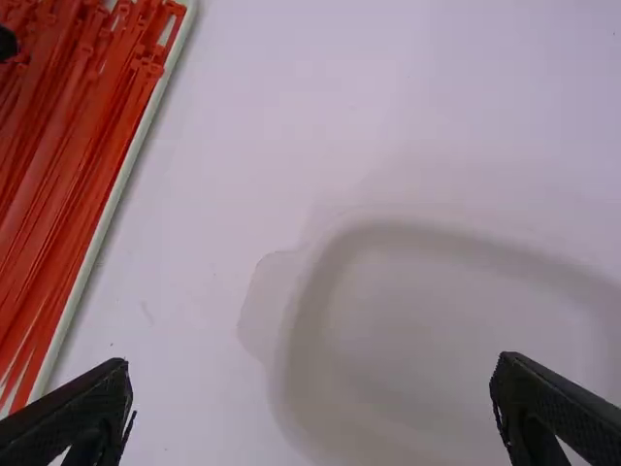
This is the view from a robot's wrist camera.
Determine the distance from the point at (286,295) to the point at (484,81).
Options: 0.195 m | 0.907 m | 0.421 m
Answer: 0.195 m
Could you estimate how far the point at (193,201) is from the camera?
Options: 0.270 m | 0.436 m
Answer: 0.270 m
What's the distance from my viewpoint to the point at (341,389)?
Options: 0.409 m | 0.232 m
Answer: 0.232 m
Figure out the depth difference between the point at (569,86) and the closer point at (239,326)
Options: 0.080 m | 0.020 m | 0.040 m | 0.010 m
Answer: 0.040 m
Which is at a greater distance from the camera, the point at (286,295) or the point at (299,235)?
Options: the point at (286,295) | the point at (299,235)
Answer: the point at (299,235)
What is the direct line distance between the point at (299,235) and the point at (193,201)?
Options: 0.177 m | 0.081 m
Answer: 0.081 m
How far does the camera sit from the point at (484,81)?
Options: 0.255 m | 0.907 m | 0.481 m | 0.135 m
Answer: 0.255 m
